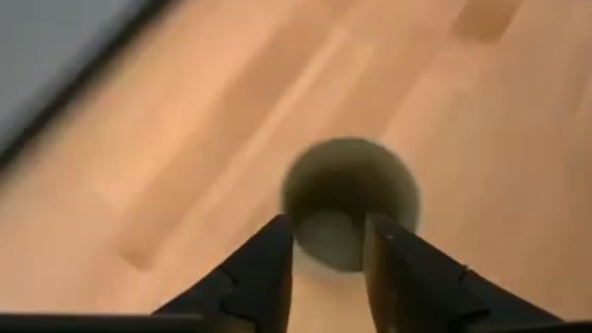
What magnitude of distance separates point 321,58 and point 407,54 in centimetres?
8.5

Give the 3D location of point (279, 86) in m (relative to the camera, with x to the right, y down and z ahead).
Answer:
(-0.016, -0.076, 0.406)

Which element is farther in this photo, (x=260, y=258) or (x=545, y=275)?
(x=545, y=275)

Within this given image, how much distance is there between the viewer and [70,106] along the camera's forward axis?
0.383 metres

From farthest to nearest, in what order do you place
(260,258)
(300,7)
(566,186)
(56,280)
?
(300,7) → (566,186) → (56,280) → (260,258)

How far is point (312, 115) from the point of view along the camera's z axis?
1.298 ft

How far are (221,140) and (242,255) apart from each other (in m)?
0.315

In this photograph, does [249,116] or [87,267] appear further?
[249,116]

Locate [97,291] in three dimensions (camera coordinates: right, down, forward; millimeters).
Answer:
(-158, 99, 339)

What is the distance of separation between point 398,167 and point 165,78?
256mm

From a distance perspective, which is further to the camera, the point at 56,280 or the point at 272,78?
the point at 272,78

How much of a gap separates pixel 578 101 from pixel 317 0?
0.274 metres

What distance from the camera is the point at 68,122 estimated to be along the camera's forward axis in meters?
0.384

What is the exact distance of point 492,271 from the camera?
1.142 feet

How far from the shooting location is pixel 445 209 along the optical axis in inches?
14.39

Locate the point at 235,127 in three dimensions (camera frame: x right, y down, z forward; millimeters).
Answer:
(-55, -36, 390)

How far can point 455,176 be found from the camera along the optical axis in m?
0.376

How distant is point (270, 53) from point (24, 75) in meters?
0.243

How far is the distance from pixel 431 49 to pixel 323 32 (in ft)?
0.359

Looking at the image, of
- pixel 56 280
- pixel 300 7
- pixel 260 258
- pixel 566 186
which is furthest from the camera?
pixel 300 7

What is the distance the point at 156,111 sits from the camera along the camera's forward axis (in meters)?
0.394

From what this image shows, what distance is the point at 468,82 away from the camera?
1.347ft

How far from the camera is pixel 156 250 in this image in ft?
1.151
